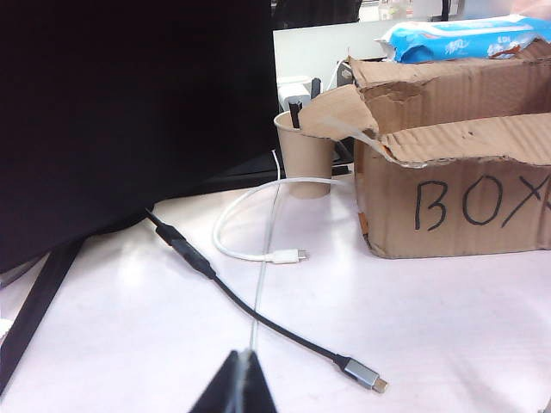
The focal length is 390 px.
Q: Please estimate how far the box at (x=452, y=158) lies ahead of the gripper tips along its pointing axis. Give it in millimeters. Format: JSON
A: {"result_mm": 171}
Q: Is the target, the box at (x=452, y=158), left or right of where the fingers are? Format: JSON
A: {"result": "right"}
